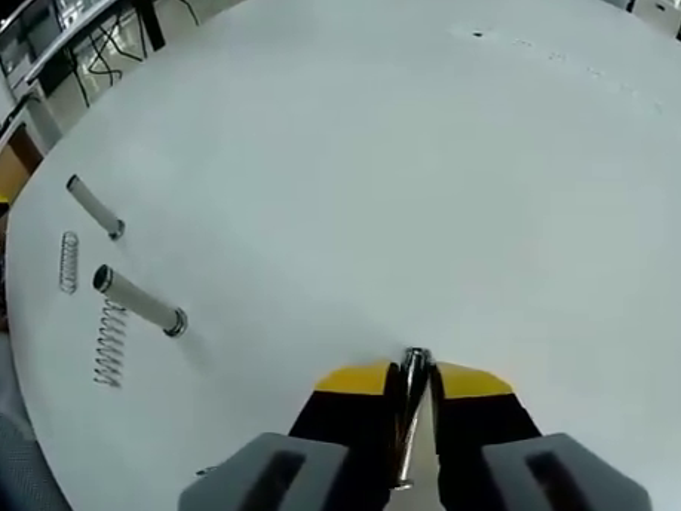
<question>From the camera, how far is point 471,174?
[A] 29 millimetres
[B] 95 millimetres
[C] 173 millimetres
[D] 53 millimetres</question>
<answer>C</answer>
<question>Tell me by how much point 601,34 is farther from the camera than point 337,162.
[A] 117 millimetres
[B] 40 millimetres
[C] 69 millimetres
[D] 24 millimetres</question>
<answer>A</answer>
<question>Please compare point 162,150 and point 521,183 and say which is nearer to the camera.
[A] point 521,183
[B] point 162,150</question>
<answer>A</answer>
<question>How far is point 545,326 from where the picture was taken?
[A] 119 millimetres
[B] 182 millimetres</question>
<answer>A</answer>
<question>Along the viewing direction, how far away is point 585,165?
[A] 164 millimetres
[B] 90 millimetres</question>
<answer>A</answer>
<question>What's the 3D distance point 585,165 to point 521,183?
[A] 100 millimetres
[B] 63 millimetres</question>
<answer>B</answer>
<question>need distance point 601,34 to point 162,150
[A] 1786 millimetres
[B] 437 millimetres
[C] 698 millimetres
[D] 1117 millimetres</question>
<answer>C</answer>
